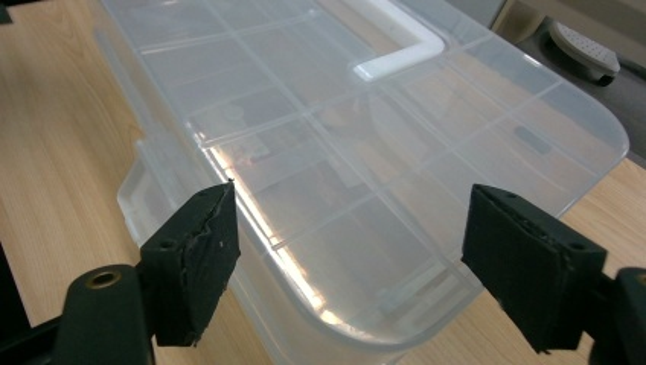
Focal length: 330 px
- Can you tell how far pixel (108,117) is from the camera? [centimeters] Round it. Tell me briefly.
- Looks like 35 cm.
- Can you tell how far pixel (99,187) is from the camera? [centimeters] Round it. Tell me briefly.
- Looks like 30 cm.
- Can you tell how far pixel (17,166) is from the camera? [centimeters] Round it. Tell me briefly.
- Looks like 30 cm.
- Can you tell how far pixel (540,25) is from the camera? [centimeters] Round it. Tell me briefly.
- Looks like 175 cm.
